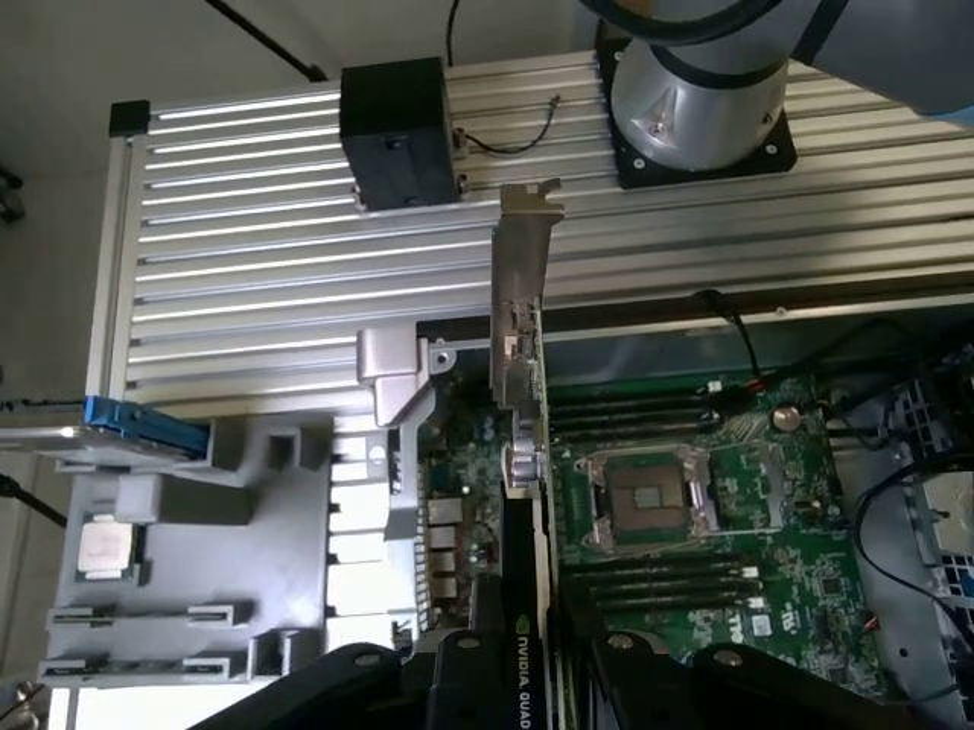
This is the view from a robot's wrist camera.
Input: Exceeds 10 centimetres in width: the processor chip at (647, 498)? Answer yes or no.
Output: no
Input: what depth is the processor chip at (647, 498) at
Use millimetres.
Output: Depth: 447 millimetres.
